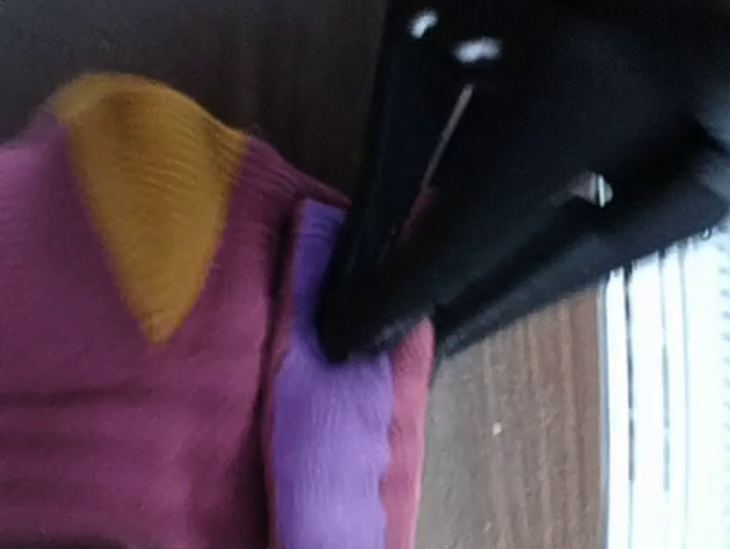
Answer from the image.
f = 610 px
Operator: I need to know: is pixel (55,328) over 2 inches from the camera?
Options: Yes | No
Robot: Yes
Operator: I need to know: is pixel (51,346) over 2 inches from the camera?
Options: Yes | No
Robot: Yes
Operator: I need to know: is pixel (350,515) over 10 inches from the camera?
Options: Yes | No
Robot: No
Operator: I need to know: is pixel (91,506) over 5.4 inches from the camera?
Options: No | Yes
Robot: No
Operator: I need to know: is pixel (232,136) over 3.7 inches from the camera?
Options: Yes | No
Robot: Yes
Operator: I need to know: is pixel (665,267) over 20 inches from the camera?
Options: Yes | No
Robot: No
